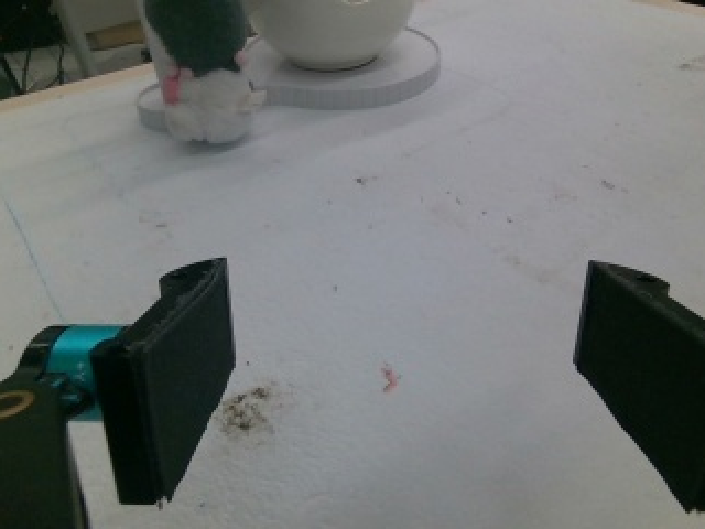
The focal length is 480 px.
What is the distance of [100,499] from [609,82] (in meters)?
0.43

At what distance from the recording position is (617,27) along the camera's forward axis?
19.02 inches

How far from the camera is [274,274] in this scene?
0.752 ft

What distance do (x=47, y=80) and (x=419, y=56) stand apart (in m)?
1.88

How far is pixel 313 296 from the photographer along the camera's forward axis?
218mm

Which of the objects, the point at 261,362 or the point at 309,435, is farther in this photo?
the point at 261,362

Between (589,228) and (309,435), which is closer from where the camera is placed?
(309,435)

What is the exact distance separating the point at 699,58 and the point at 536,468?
17.41 inches

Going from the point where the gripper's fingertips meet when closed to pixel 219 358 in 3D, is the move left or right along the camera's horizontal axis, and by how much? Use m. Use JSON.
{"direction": "left", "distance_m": 0.037}

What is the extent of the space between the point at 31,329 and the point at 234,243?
9.5cm

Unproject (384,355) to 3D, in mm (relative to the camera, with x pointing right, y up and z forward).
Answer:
(13, -37, 193)

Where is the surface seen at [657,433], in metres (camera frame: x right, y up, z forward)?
(0.050, -0.028, 0.077)

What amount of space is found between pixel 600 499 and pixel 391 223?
15.4 centimetres

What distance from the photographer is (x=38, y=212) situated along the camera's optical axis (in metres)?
0.27

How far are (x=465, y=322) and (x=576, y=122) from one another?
21.2cm

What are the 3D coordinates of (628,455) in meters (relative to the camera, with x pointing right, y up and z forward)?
(0.095, -0.065, 0.162)

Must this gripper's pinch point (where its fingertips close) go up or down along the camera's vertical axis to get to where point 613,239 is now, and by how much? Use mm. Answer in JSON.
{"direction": "up", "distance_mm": 21}

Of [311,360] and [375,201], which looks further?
[375,201]

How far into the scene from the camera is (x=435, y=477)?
15.8cm

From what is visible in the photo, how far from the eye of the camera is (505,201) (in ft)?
0.88

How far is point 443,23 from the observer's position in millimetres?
496

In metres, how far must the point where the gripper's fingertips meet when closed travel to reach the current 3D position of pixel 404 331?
0.09

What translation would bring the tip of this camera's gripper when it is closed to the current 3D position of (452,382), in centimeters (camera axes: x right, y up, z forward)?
(2.7, -3.8, 7.0)

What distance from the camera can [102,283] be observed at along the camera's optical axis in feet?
0.74

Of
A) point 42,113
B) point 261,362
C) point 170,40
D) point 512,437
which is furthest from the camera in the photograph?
point 42,113

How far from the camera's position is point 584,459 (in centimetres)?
16.1

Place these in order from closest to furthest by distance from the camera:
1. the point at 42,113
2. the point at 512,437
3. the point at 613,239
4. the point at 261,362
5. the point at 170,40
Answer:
1. the point at 512,437
2. the point at 261,362
3. the point at 613,239
4. the point at 170,40
5. the point at 42,113
